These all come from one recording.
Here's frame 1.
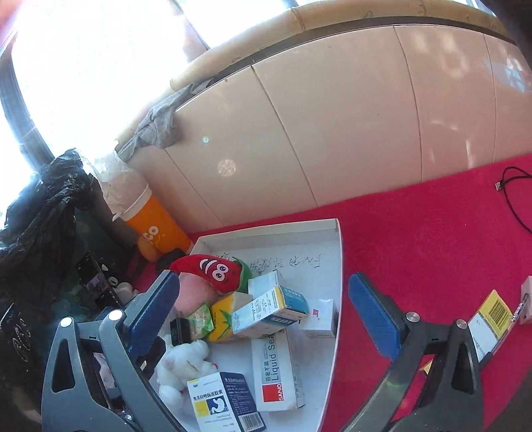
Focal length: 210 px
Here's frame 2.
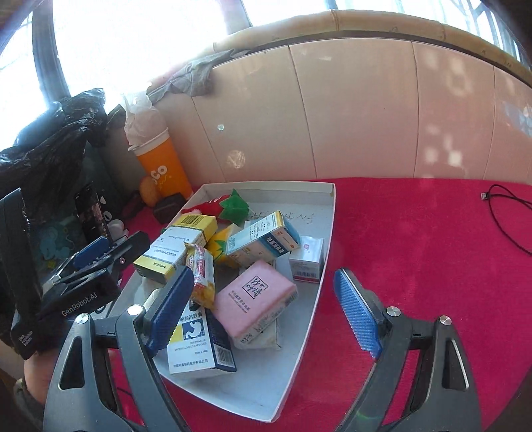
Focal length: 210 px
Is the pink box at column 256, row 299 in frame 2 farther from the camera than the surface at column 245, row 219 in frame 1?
no
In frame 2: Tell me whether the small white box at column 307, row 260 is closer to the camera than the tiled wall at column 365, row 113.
yes
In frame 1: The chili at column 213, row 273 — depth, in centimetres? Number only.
26.6
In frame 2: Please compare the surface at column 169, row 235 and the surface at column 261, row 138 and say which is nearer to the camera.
surface at column 169, row 235
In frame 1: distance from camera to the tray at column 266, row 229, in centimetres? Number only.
31.2
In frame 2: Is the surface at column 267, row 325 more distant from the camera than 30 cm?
no
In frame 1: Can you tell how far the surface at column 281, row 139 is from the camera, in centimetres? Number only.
27.6
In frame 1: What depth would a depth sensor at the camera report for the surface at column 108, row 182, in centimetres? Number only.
25.9
